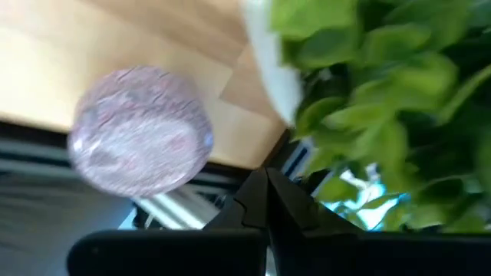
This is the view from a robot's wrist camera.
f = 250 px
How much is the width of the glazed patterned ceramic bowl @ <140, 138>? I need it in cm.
approximately 5.8 centimeters
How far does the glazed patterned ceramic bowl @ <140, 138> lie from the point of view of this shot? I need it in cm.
approximately 11.0 centimeters
